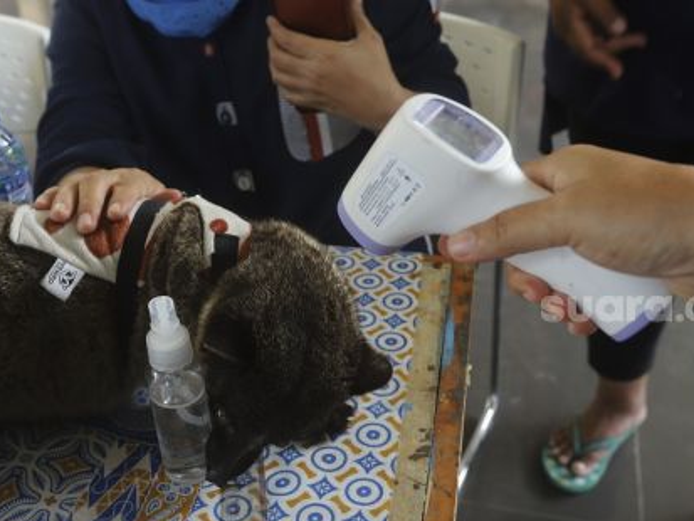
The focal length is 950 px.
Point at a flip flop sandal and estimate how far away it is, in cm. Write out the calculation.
Location: (582, 451)
Endpoints: (550, 478), (639, 427)
Span in the image = √((639 - 550)² + (478 - 427)²) = 103 px
True span ≈ 17.0 cm
Distance from the camera = focal length × true span / span in the image = 950 × 17.0 / 103 = 156.8 cm
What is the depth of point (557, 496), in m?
1.575
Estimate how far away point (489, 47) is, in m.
1.336
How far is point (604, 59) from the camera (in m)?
1.130
